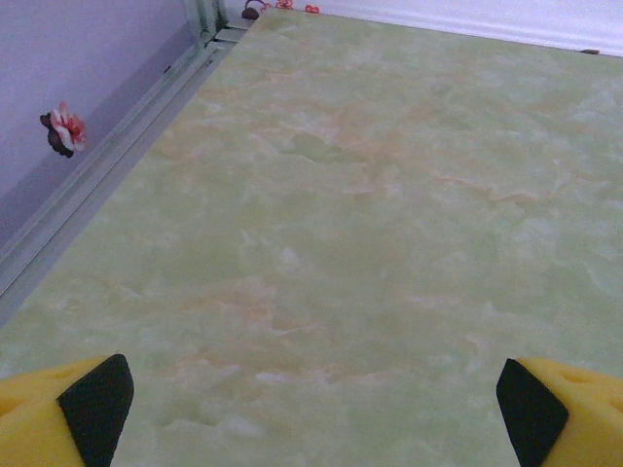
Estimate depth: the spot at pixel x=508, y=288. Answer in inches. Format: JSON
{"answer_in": 8.6}
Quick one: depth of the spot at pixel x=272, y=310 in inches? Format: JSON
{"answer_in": 8.2}
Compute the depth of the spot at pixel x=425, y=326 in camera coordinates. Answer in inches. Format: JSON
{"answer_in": 8.0}
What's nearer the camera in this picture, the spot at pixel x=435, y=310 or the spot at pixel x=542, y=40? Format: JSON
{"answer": "spot at pixel x=435, y=310"}
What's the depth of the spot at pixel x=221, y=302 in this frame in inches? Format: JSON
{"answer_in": 8.3}
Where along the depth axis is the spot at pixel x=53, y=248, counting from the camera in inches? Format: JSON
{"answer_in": 9.9}
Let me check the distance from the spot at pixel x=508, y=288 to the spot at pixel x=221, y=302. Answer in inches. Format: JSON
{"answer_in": 6.4}
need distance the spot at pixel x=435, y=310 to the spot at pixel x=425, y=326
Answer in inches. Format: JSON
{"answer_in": 0.4}
